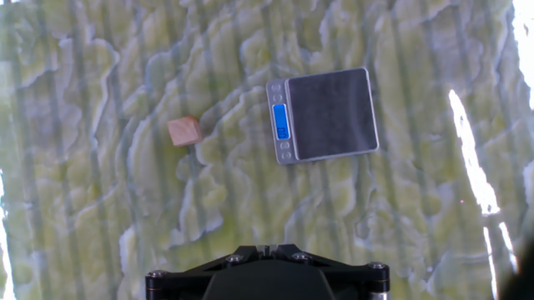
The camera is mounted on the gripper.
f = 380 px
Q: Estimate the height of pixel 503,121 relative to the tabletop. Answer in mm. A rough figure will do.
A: 0 millimeters
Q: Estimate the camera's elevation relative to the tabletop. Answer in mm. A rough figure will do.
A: 476 millimeters
